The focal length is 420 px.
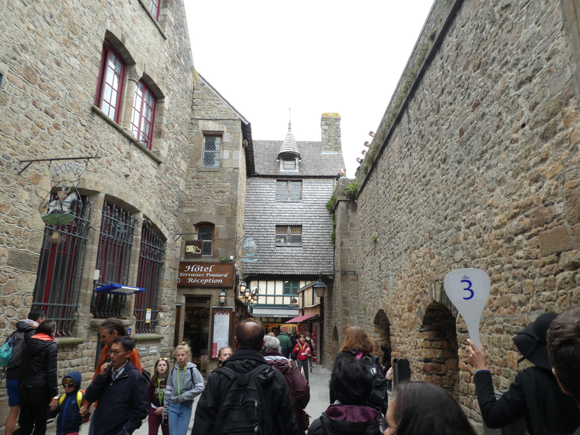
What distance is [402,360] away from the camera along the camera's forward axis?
21.3 feet

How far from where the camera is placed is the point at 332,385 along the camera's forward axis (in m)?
2.62

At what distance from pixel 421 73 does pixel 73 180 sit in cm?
588

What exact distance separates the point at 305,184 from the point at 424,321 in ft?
36.3

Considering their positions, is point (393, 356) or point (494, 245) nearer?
point (494, 245)

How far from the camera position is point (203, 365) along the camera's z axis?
39.8 feet

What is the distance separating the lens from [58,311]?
6359 mm

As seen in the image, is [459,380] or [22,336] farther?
[459,380]

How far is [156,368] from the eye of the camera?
4629 millimetres

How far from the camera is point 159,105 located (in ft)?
33.1

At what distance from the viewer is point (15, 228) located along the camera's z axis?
5395mm

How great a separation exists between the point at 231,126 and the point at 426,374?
8.98 metres

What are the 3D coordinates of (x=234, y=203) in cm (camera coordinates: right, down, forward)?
(-166, -42, 1252)

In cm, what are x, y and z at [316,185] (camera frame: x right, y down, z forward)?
(112, -133, 1750)

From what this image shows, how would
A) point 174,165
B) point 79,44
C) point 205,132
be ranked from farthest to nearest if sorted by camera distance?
point 205,132
point 174,165
point 79,44

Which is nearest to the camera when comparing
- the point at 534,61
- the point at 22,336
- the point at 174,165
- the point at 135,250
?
the point at 534,61

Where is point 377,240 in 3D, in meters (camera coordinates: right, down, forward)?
(2.27, 0.61, 10.93)

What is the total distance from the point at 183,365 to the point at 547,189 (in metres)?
3.86

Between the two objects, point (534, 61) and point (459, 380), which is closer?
point (534, 61)

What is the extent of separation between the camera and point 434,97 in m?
6.59

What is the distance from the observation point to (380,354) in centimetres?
1137

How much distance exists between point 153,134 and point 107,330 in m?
7.04

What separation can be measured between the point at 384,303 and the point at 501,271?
5.61 meters
